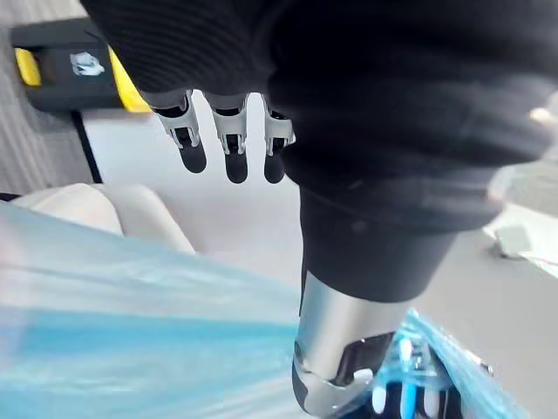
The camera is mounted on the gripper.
Measured from the camera, the point at 483,81 is 4 cm away.
Measured from the camera, the closer of the point at 316,319 and the point at 324,175 is the point at 324,175.
Relative to the camera, the point at 429,277 sits at a depth of 8 cm.
Of the point at 316,346 and the point at 288,174, the shallower in depth is the point at 288,174.
The point at 310,308 is at a depth of 9 cm.
